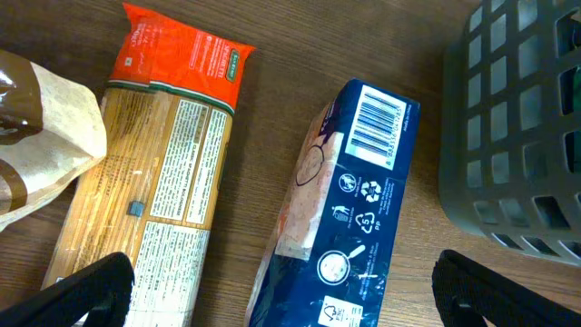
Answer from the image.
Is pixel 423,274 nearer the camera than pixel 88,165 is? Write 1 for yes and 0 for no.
0

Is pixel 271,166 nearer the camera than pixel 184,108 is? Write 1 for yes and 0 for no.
0

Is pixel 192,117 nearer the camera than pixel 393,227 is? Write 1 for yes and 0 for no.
0

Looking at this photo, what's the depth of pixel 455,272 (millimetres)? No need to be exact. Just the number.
84

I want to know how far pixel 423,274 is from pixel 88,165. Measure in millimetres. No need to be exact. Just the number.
257

